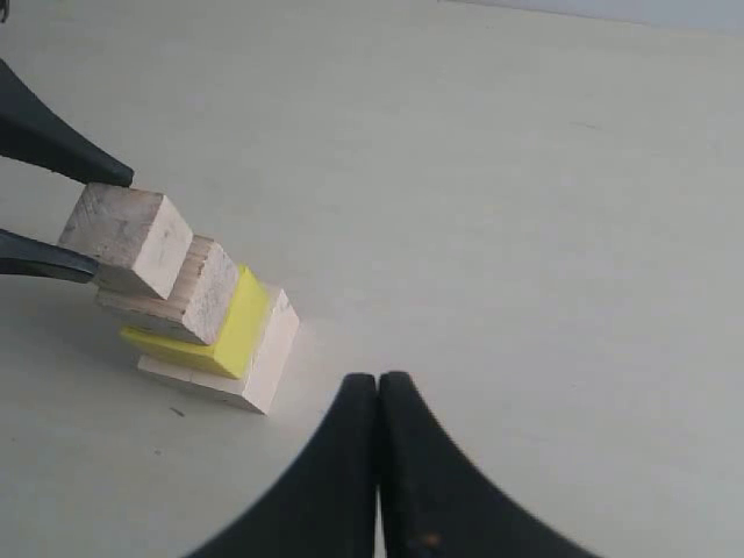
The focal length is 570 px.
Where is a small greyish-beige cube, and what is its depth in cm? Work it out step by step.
Position in the image: (130, 229)
Opposite edges: (104, 288), (147, 191)
Apparent size = √((147 − 104)² + (288 − 191)²) = 106 px
Physical size ≈ 5.5 cm
Depth = focal length × physical size ÷ apparent size = 570 × 5.5 ÷ 106 = 29.6 cm
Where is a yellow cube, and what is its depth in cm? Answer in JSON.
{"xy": [226, 357], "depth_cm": 35.6}
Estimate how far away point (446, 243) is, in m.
0.508
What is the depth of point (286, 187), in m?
0.541
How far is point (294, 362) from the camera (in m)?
0.470
